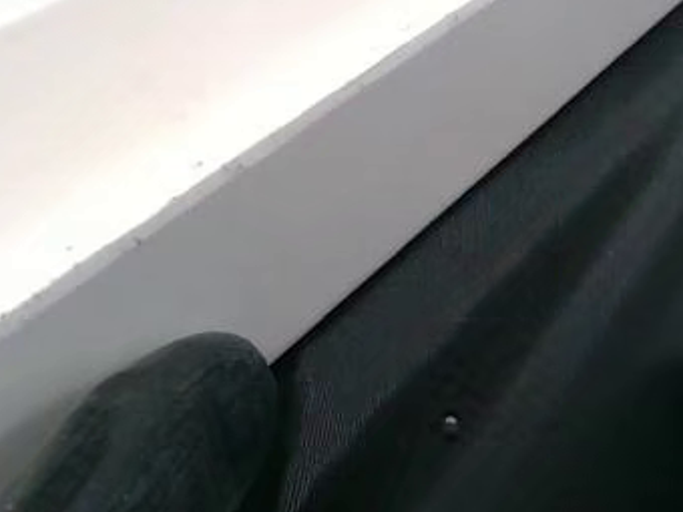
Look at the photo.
Query: Estimate the camera's range to point (479, 213). (in centimeters) Reply in plain English.
Result: 12.8cm or so.
Query: What is the distance between the camera and point (187, 217)? (in centimeters) Reply in plain English.
Result: Looks like 8.1cm.
Query: between point (667, 147) and point (467, 55) which is further from camera
Reply in plain English.
Result: Point (667, 147).
Query: What's the range from the camera to point (370, 163)? (in centimeters) Reply in plain English.
Result: I'd estimate 9.7cm.
Query: How far would I have to move to get from point (467, 55) to point (270, 155) in a straight line? (in centimeters) Reply in plain English.
Result: 3.3cm
Query: Depth to point (270, 155), please. (in centimeters) Reply in plain English.
Result: I'd estimate 8.4cm.
Query: Would you say point (215, 454) lies more than 20cm from where the camera is? Yes or no?
Result: No.
Query: Q: distance between point (370, 163) and point (215, 454)? (in centimeters) Reply in plain English.
Result: Best guess: 3.9cm.
